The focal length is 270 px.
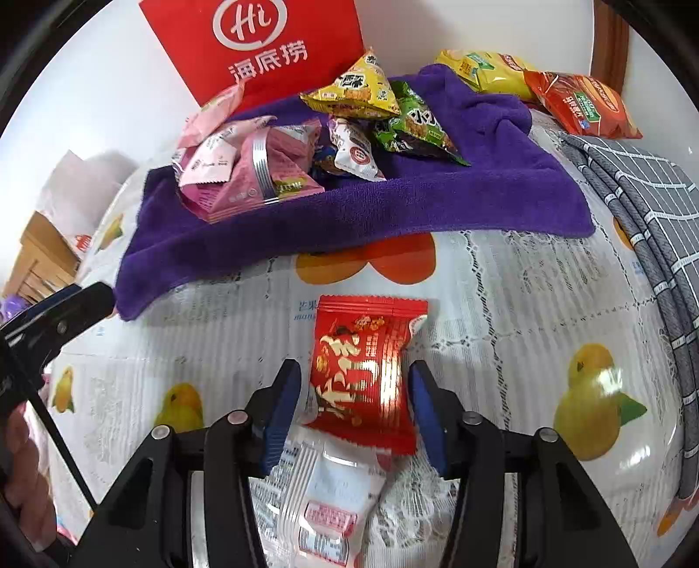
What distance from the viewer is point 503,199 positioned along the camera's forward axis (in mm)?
134

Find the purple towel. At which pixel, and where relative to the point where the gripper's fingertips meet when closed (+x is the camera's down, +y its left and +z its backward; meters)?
(350, 210), offset (-0.085, 0.004, -0.014)

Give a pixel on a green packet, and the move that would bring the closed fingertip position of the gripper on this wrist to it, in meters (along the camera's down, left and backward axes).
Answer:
[415, 118], offset (-0.159, -0.041, -0.023)

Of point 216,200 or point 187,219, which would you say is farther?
point 187,219

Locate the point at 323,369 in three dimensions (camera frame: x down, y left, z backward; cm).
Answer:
(3.1, 1.4, -11.3)

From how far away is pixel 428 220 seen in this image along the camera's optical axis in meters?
0.15

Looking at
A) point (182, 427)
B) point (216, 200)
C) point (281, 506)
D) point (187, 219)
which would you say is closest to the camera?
point (281, 506)

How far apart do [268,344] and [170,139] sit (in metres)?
0.51

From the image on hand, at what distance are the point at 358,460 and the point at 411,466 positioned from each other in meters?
0.03

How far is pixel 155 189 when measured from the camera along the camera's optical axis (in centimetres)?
20.7

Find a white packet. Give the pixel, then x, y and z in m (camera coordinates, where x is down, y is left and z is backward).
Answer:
[332,494], at (0.089, 0.010, -0.098)

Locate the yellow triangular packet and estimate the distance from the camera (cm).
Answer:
(356, 90), 14.1 cm

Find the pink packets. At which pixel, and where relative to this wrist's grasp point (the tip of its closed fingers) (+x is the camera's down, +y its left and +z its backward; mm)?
(245, 171), offset (-118, 72, -21)

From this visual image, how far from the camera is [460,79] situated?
203 millimetres

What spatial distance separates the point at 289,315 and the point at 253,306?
0.03 metres

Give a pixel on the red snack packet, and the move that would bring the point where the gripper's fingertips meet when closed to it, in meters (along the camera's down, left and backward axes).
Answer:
[365,372], offset (-0.006, -0.003, 0.021)

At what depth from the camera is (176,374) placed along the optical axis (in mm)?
148

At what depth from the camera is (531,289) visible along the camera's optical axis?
0.430ft

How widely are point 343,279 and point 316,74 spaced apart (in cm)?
27.1

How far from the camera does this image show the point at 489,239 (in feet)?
0.49

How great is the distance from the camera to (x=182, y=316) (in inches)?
6.66

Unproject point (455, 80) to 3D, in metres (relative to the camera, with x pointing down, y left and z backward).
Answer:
(-0.235, -0.108, -0.205)

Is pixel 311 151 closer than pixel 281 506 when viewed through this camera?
No
